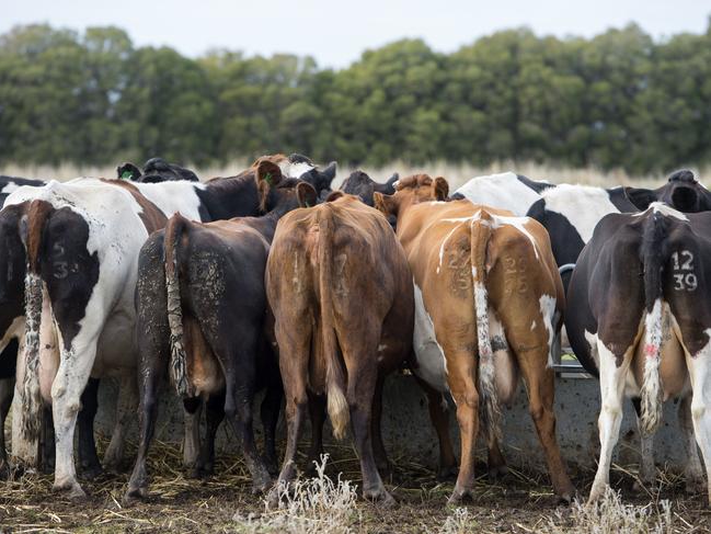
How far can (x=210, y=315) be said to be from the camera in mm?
15250

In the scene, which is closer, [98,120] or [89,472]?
[89,472]

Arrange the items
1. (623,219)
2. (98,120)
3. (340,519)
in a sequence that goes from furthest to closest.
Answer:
(98,120)
(623,219)
(340,519)

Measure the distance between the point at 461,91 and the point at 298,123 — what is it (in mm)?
6634

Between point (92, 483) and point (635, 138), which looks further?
point (635, 138)

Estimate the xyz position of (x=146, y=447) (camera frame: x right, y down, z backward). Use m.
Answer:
(-1.43, 1.24, -15.00)

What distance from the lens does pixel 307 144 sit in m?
74.7

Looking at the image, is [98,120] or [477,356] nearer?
[477,356]

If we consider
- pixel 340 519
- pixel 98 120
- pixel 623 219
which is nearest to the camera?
pixel 340 519

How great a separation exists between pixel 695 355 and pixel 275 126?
62735mm

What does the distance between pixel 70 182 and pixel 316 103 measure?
60271 mm

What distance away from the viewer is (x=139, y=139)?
237ft

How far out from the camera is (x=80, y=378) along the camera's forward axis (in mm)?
15523

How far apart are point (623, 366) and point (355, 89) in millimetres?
65616

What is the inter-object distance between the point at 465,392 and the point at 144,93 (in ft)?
197

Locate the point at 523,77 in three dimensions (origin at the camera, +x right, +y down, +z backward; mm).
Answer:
(5934, -6709, -77689)

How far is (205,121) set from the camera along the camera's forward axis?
2931 inches

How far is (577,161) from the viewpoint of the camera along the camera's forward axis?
239 ft

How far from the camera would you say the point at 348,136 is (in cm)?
7581

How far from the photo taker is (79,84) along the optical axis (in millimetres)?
75998

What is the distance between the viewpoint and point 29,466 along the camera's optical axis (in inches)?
631

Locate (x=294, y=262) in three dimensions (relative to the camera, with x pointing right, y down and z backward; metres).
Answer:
(-0.41, -0.03, -14.79)

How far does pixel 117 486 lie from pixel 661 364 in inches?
176
